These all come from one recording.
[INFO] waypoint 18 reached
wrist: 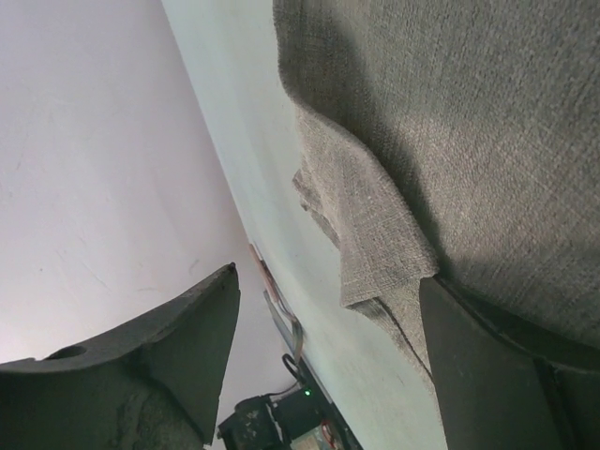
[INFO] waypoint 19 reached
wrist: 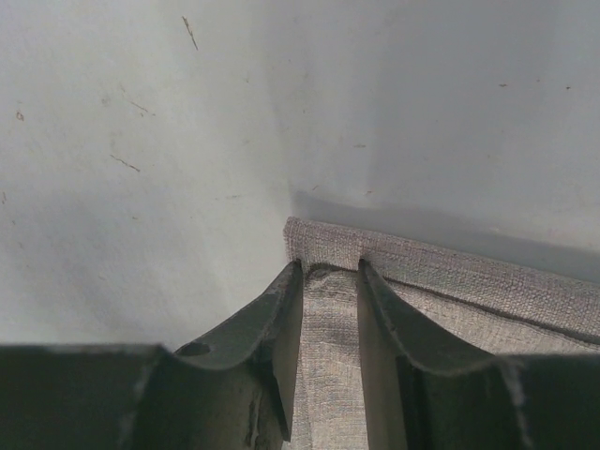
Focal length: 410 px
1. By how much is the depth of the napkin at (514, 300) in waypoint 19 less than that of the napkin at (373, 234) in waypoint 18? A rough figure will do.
0.03m
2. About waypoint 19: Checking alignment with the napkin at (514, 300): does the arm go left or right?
right
